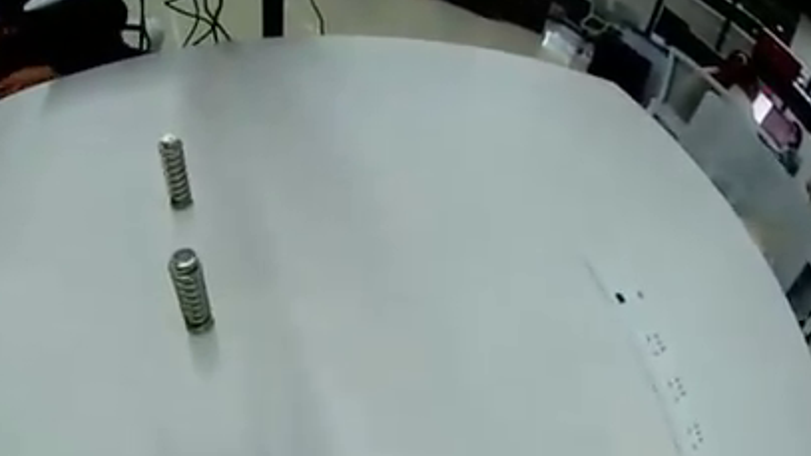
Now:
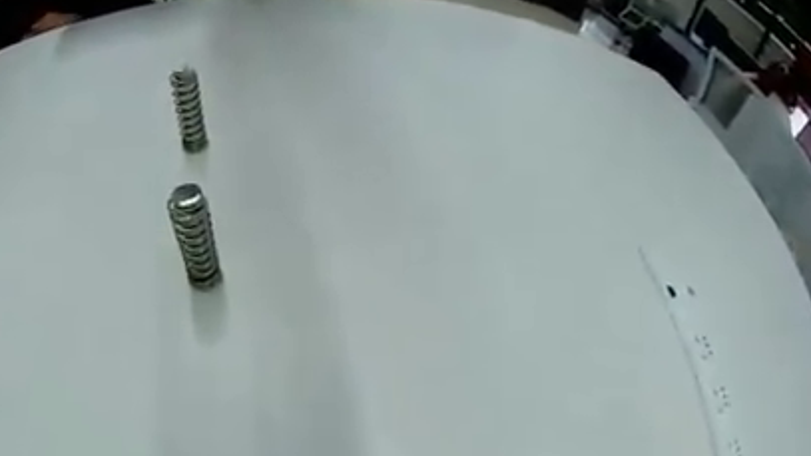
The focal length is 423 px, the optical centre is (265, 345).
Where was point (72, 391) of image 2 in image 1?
[88, 427]
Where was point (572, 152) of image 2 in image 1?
[528, 177]
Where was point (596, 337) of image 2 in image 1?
[552, 349]
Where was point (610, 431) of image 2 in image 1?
[570, 431]
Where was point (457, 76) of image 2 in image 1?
[417, 116]
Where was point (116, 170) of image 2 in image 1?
[111, 227]
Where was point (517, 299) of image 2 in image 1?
[474, 323]
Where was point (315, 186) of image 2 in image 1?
[290, 235]
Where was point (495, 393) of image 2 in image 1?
[457, 406]
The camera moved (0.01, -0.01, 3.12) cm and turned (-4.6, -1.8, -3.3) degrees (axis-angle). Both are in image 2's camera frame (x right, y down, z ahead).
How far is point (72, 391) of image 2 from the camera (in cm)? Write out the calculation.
In image 1: (88, 427)
Lens distortion: too large to triangulate
Depth by eye ≈ 17.7 cm
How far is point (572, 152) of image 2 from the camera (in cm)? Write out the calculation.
In image 1: (528, 177)
Lens distortion: too large to triangulate
Depth by eye ≈ 25.8 cm
